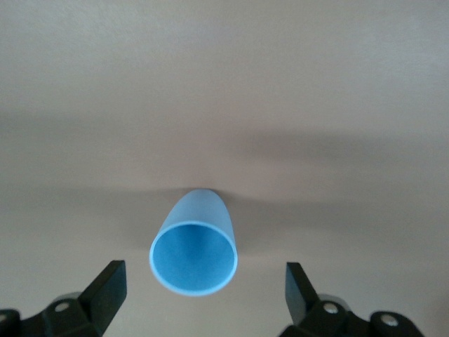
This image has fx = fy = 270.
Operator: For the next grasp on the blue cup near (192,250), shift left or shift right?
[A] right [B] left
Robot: [B] left
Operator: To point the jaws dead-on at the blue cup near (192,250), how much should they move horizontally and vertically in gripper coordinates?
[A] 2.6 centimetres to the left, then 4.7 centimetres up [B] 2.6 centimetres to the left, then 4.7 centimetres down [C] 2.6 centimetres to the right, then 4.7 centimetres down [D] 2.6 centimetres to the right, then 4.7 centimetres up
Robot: [B] 2.6 centimetres to the left, then 4.7 centimetres down
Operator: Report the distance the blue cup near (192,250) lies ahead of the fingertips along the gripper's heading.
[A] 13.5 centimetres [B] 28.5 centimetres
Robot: [A] 13.5 centimetres
